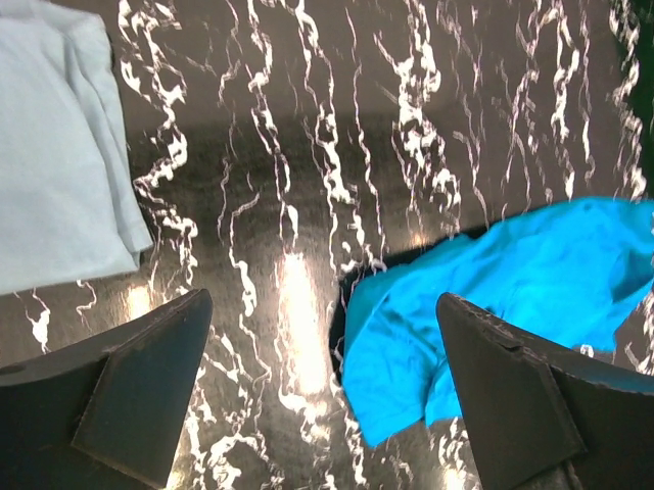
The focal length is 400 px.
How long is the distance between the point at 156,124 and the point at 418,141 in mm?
270

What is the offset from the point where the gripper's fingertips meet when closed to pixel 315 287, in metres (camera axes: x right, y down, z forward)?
(-0.012, 0.021, 0.264)

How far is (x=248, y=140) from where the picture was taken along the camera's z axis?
1.273 ft

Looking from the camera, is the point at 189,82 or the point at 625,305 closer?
the point at 189,82

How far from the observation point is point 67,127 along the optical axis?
0.30 metres

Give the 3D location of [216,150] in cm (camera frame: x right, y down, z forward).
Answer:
(-10.7, -9.4, 37.9)

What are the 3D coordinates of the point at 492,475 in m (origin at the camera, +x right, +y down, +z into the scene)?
(0.042, 0.058, 0.101)

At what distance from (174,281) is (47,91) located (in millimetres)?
179

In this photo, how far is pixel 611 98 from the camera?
1.746 feet

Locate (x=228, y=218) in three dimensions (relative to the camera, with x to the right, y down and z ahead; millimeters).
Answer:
(-97, -29, 384)

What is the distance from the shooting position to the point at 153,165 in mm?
362

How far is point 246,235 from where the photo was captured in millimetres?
390

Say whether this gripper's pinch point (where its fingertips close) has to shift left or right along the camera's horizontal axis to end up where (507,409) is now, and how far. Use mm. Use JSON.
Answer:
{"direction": "right", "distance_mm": 44}

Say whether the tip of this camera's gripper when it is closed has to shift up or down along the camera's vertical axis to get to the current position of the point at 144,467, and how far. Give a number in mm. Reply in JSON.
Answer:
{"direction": "down", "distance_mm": 35}

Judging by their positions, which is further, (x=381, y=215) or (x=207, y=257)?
(x=381, y=215)

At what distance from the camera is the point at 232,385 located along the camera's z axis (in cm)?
39.0

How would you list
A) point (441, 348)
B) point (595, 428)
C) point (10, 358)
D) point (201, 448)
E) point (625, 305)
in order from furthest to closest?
1. point (625, 305)
2. point (441, 348)
3. point (201, 448)
4. point (10, 358)
5. point (595, 428)

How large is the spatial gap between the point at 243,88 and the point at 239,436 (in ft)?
1.12

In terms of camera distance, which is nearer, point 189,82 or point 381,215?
point 189,82

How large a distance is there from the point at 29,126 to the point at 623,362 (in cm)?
73.9

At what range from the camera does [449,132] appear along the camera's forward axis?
0.46m

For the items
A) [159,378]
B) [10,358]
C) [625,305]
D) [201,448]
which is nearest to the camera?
[159,378]

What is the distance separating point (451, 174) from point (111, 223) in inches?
13.83

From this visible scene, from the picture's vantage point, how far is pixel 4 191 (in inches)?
12.01

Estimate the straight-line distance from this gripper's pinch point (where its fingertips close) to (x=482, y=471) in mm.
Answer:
73

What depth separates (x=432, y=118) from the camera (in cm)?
45.0

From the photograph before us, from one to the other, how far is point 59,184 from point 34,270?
6.9 centimetres
